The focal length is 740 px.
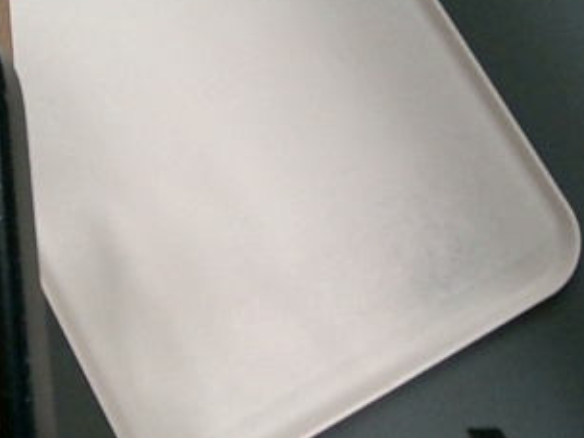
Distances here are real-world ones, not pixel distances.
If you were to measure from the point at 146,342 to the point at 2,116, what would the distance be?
0.266 m

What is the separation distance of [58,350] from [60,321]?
0.60 inches

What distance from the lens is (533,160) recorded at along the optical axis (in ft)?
1.326

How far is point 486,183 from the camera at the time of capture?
41.0 cm

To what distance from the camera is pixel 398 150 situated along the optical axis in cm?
41.2

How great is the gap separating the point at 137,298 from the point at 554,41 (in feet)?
0.903

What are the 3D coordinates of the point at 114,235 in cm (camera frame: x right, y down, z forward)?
(-9.8, 0.9, 40.6)

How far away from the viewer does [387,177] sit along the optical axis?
41.0 centimetres

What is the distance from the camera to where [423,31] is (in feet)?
1.383

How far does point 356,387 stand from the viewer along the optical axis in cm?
39.6

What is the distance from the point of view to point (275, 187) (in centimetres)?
41.0

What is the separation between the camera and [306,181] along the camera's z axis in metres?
0.410

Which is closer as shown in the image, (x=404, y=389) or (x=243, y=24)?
(x=404, y=389)

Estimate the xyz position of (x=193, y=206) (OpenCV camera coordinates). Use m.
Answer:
(-0.055, -0.007, 0.408)

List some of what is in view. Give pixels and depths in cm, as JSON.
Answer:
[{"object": "black handle", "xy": [2, 302], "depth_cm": 13.9}]

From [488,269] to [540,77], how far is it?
114 millimetres
